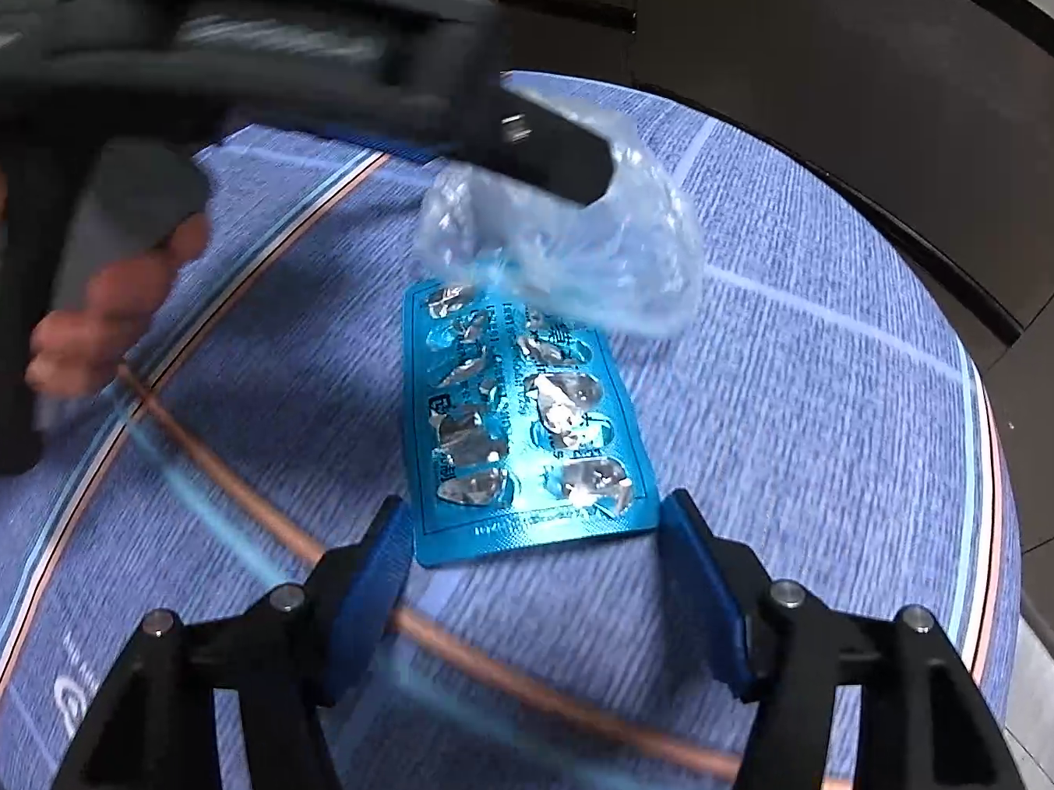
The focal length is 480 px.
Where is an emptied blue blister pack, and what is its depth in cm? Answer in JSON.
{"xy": [529, 423], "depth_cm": 12.1}
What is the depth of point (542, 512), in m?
0.113
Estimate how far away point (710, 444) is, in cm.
13.4
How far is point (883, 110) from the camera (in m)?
0.379
